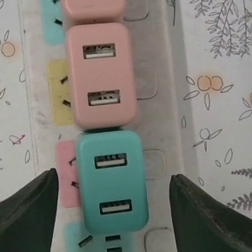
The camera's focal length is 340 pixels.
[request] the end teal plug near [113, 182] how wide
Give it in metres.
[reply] Approximately 0.026 metres.
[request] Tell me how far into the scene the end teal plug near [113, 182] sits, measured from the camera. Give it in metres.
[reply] Approximately 0.131 metres.
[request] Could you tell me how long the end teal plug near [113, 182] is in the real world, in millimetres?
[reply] Approximately 40 millimetres.
